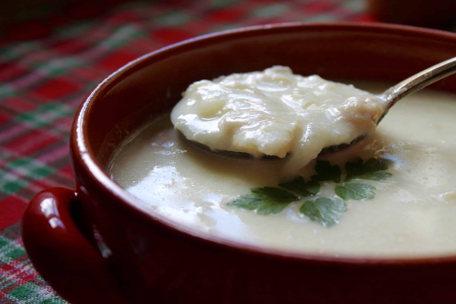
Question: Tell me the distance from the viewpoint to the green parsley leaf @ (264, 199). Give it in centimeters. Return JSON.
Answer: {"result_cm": 21.3}

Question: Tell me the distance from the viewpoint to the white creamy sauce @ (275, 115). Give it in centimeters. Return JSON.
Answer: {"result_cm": 23.0}

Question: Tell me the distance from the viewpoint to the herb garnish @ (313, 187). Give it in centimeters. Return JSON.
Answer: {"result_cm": 21.9}

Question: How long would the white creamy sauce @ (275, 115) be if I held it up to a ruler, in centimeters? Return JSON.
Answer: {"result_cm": 6.7}

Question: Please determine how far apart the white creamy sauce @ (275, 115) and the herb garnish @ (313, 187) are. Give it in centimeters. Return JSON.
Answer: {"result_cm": 2.7}

